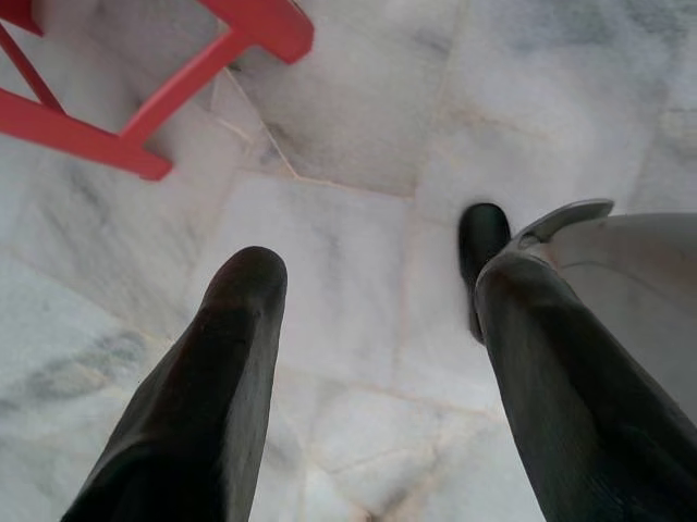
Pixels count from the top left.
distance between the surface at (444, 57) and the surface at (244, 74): 28.5 centimeters
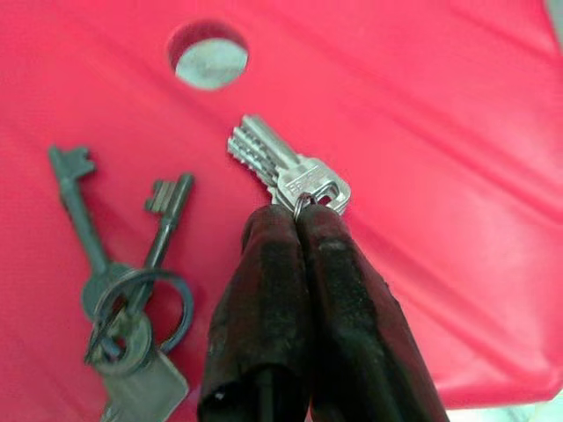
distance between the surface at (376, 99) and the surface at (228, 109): 5.2 centimeters
